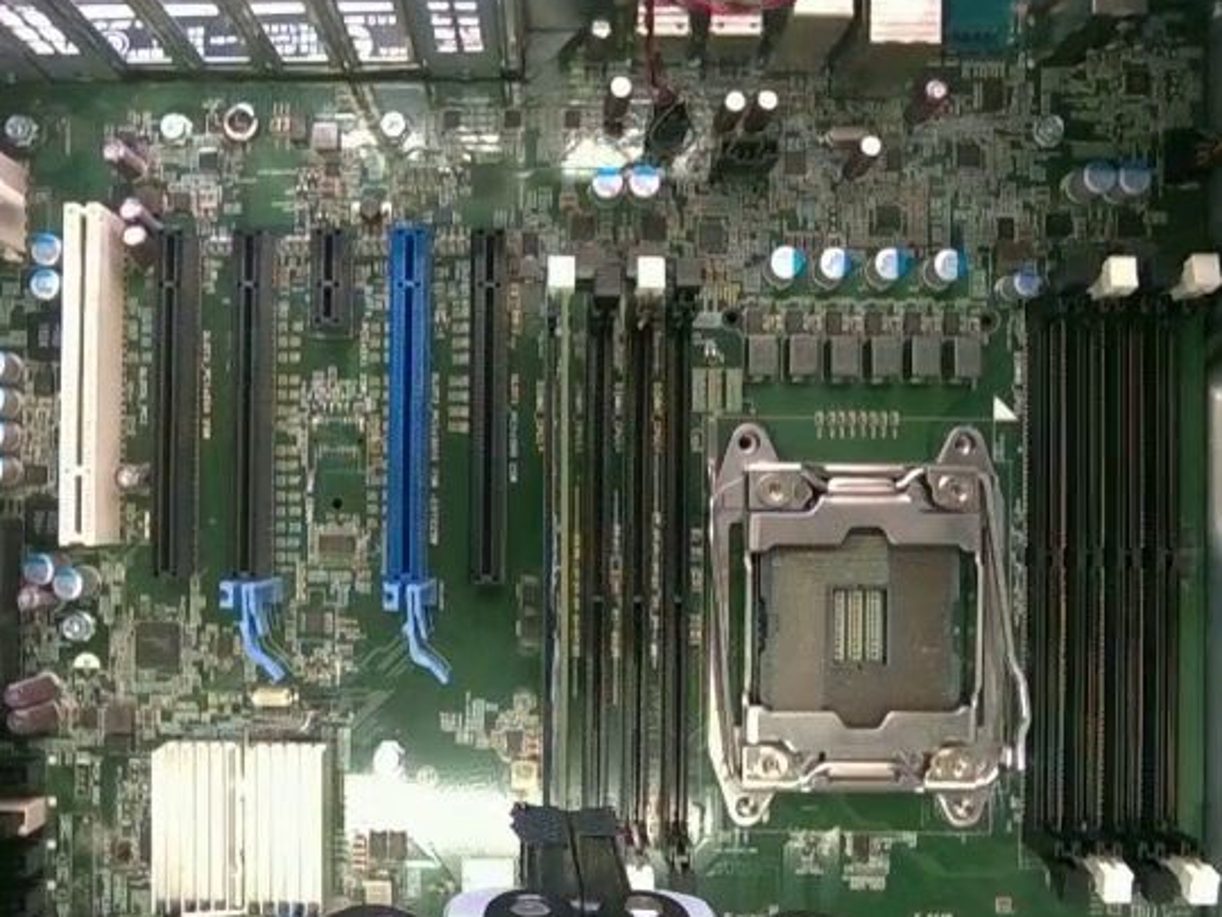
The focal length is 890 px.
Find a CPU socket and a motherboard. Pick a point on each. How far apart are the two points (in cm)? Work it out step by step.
CPU socket: pixel (865, 673), depth ≈ 22.7 cm
Motherboard: pixel (652, 438), depth ≈ 23.1 cm
Gap in the image plane ≈ 8.1 cm
Depth gap = 23.1 - 22.7 = 0.4 cm
Straight-line distance = √(gap in the image plane² + depth gap²) = √(8.1² + 0.4²) = 8.1 cm
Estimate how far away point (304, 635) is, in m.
0.233
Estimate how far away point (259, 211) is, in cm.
23.5
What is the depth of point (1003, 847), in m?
0.229
